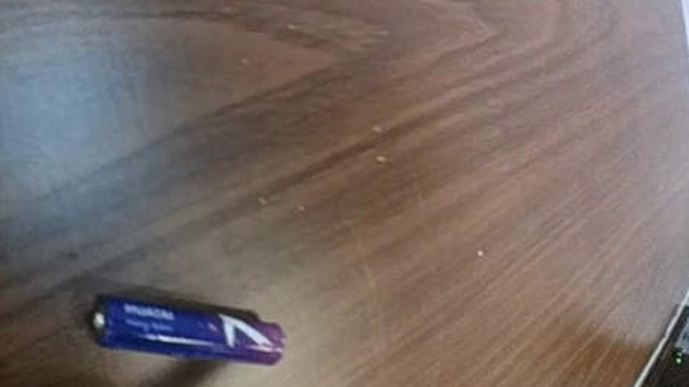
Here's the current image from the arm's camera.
> what depth is the battery near (132,325) at
(in centimetres)
approx. 9.3 cm
> How wide is the battery near (132,325) where the fingers would close on it (centimetres)?
approx. 1.0 cm
